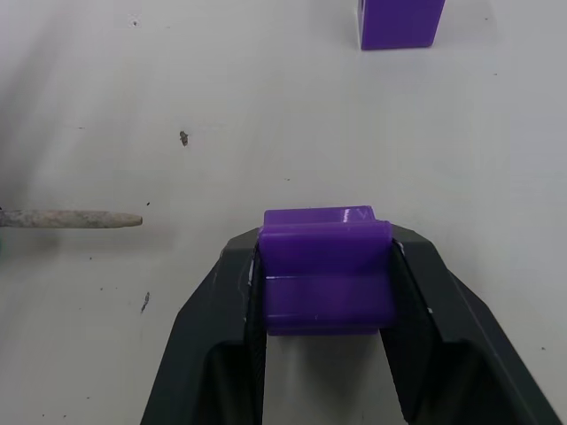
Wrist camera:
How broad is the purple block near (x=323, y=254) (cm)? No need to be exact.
Edge to edge, the purple block near (x=323, y=254) spans 3 cm.
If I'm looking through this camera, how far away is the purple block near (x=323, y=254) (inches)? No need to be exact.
The distance between the lens and the purple block near (x=323, y=254) is 3 in.
